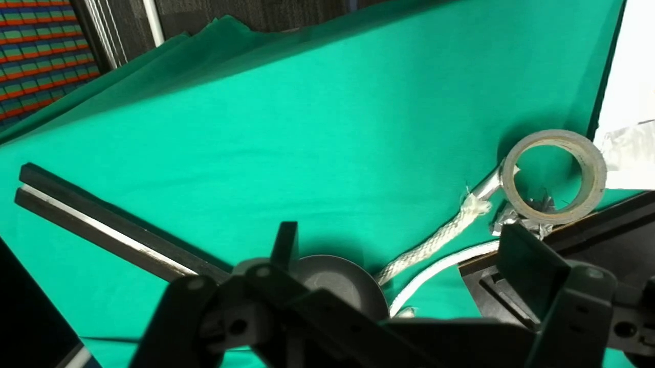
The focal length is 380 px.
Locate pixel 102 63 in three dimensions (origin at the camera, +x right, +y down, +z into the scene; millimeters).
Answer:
(-737, -402, 1227)

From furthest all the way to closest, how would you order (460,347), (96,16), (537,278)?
(96,16)
(537,278)
(460,347)

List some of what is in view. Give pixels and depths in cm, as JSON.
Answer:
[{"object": "bowl", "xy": [352, 281], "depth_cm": 51.5}]

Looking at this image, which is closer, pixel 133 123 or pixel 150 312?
pixel 133 123

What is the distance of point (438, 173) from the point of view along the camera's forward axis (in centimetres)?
47.1

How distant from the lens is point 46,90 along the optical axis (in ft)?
3.437

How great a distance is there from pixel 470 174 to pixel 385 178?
0.342 ft

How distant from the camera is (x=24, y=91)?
99.0cm

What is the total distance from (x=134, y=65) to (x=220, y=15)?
44.4cm

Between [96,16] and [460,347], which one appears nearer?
[460,347]

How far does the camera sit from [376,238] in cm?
52.0

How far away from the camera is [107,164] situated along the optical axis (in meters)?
0.502

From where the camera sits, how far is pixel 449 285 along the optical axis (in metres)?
0.534

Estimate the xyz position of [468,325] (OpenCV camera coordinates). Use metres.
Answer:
(0.036, 0.035, 0.095)

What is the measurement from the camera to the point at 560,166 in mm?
451

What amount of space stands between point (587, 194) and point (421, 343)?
40.6 cm

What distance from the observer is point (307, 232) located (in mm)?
521

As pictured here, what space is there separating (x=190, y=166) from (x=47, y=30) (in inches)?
37.05
